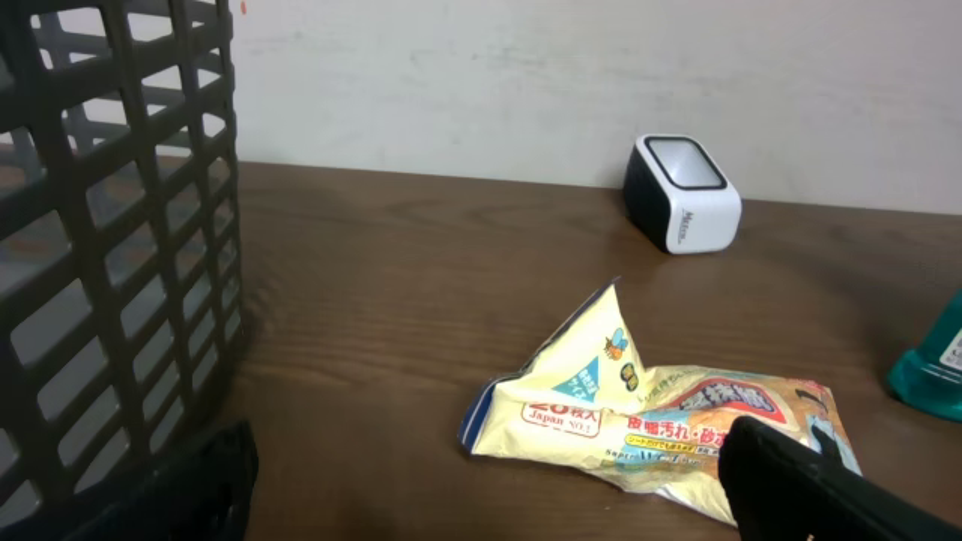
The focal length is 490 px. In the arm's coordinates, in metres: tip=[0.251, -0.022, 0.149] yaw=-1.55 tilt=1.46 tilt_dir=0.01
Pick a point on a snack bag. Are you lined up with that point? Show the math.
Snack bag: at (660, 414)
Where the gripper would land if lowered straight down: below the picture
Offset right in the picture ≈ 0.104 m
Offset up in the picture ≈ 0.110 m
Picture right, in the arm's axes = (cos(yaw), sin(yaw)) = (cos(-1.55), sin(-1.55)) = (0.021, -1.000)
Picture up, in the arm's axes = (-sin(yaw), cos(yaw)) = (1.000, 0.021)
Move = offset right × picture right + offset up × picture up = 0.104 × (0.021, -1.000) + 0.110 × (1.000, 0.021) = (0.112, -0.102) m
New position = tip + move = (0.251, -0.022) + (0.112, -0.102) = (0.363, -0.124) m
Distance to move = √(0.112² + (-0.102)²) = 0.151 m
Lined up (within 0.02 m)? 0.151 ≥ 0.02, so no
